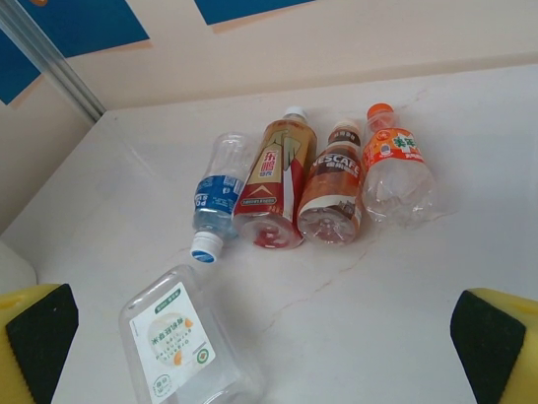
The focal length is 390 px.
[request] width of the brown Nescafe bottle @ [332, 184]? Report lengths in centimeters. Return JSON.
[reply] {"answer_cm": 5.1}
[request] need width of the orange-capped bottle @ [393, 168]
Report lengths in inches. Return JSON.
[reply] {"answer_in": 2.1}
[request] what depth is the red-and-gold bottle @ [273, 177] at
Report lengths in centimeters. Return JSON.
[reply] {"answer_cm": 38.7}
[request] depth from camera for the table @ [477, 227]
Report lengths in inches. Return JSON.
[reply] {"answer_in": 13.2}
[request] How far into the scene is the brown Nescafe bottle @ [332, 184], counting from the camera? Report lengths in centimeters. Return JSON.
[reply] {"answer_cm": 35.7}
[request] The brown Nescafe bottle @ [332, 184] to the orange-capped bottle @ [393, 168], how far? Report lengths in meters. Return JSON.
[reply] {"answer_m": 0.056}
